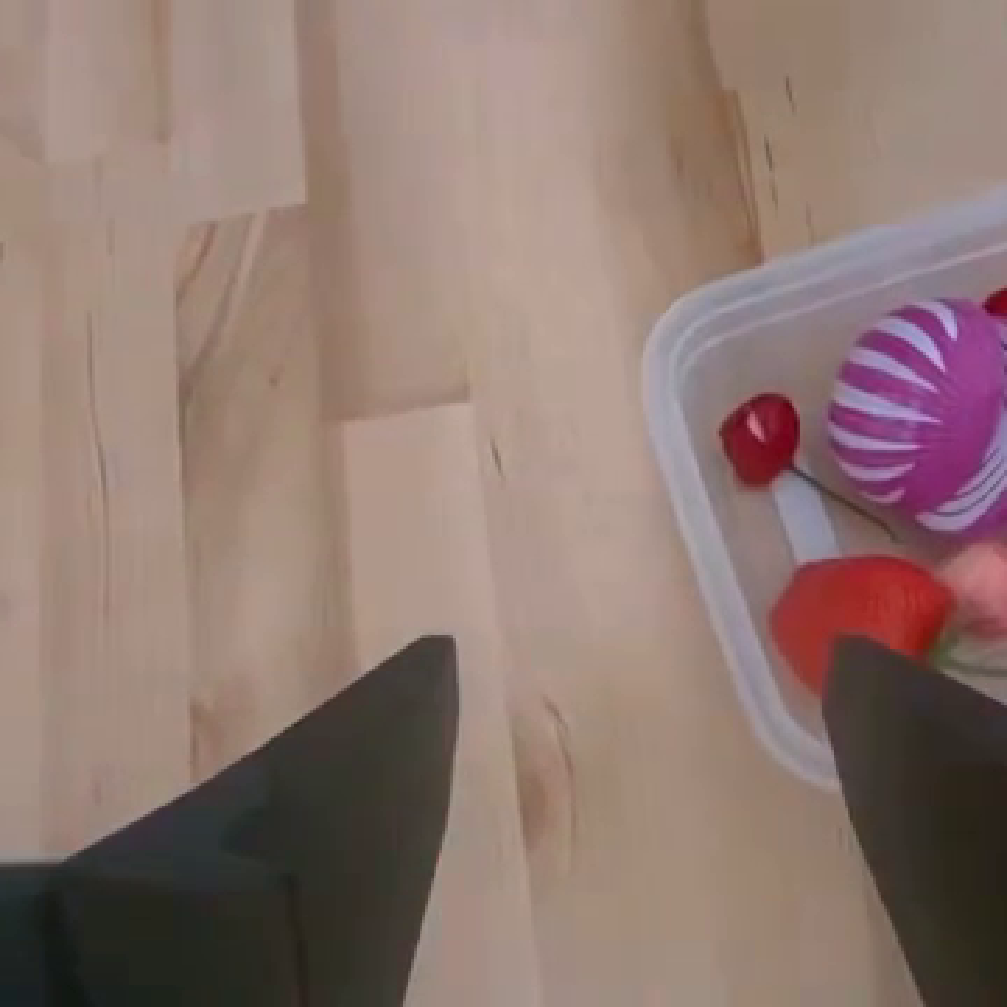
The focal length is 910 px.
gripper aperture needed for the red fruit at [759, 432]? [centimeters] 2.2 cm.
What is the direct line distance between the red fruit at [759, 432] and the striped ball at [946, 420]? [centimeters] 4.8 cm.
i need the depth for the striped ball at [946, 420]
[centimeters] 21.2 cm.
